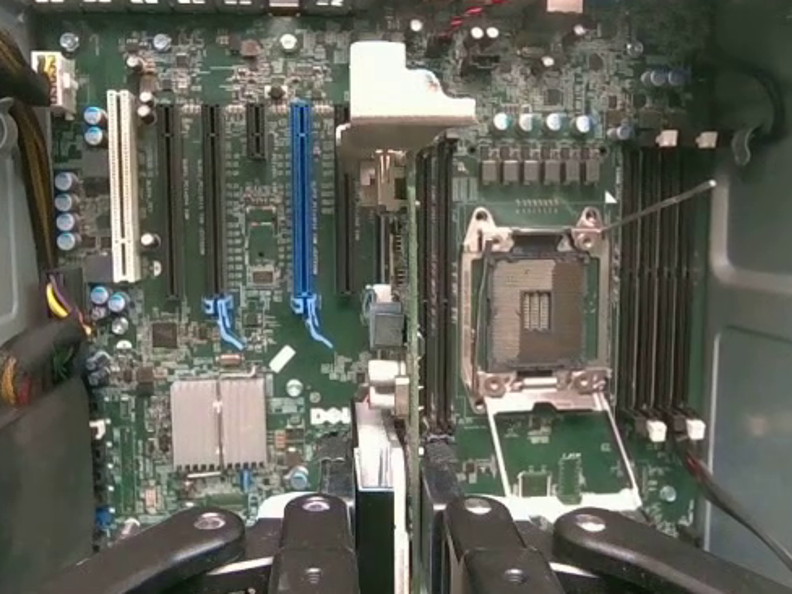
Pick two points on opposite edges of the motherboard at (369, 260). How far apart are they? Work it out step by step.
Physical span ≈ 31.0 cm
Endpoints: (77, 266), (704, 255)
Apparent span = sqrt((704 - 77)^2 + (266 - 255)^2) = 627 px
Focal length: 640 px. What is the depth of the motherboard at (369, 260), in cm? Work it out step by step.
Distance from the camera = focal length * physical span / apparent span = 640 * 31.0 / 627 = 31.6 cm
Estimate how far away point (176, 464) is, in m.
0.305
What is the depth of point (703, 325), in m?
0.328
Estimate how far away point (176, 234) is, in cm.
30.0
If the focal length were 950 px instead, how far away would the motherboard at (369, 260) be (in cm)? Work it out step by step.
Distance from the camera = focal length * physical span / apparent span = 950 * 31.0 / 627 = 47.0 cm
